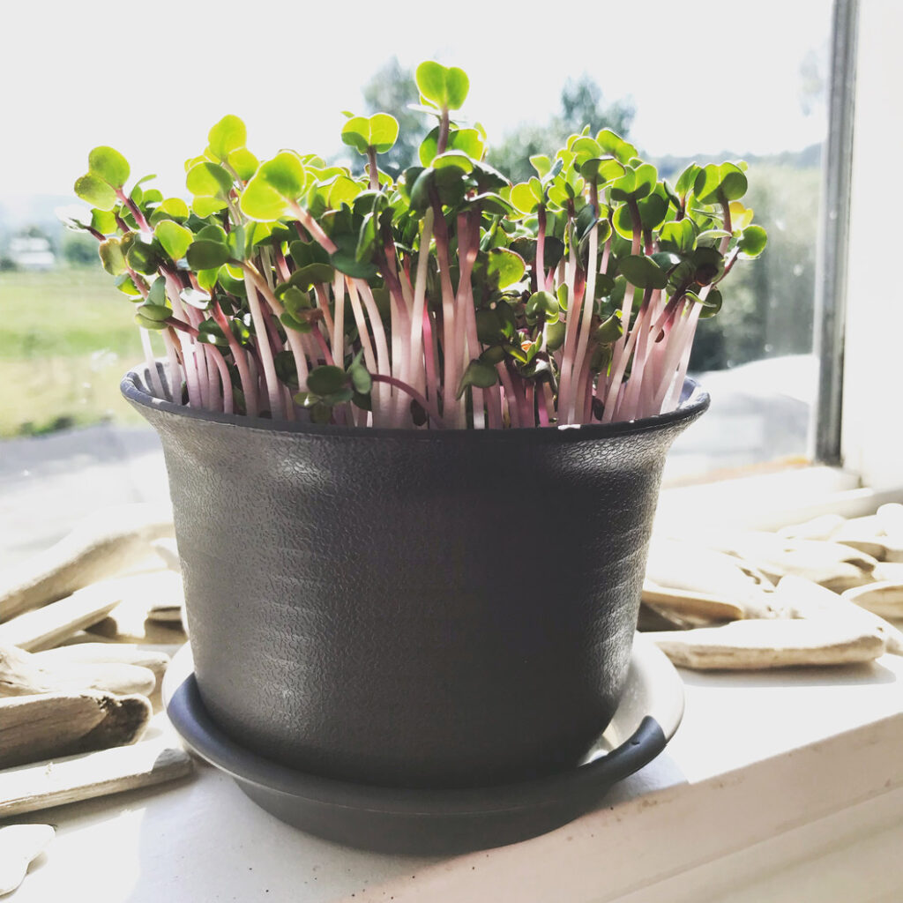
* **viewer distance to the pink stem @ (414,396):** 10.7 inches
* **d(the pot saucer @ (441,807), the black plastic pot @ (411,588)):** 1.9 inches
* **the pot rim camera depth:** 10.5 inches
